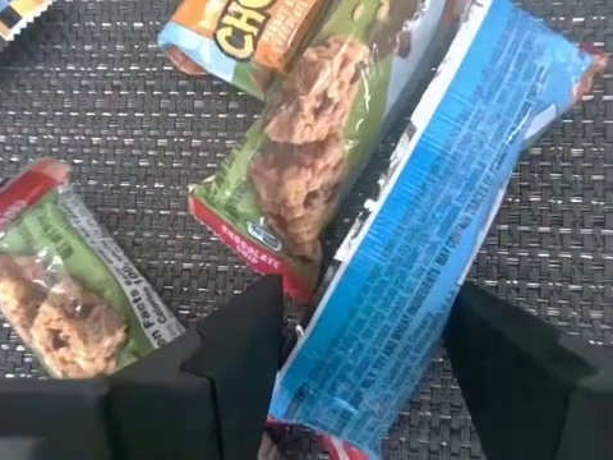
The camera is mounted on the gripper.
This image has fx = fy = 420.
Estimate the distance between the camera and the spot at column 330, row 55. Give it in centimeters. About 9.0cm.
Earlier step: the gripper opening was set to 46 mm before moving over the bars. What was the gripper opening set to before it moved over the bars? 46 mm
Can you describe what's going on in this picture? Several wrapped snack bars are lying on a dark woven surface. Two dark gripper fingers reach in from the bottom, on either side of a bar whose blue side is showing. Other bars nearby have green and red wrappers with pictures of crunchy clusters, and an orange and blue one is at the top.
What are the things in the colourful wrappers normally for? Eating as a snack
how far away is the green-and-red bar at column 302, row 192 from the camera in this shot
Give it in centimeters. Around 8.9cm.
distance from camera to the spot at column 144, row 119, in centimeters? 12.3cm or so.
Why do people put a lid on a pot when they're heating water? A lid traps heat and steam, so the water heats up faster.
I need the actual distance from the spot at column 330, row 55 to the green-and-red bar at column 302, row 192, not the on-screen one. Give it in centimeters. It comes to 3.1cm.
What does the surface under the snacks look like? It has a dark woven texture with lighter flecks running through it.
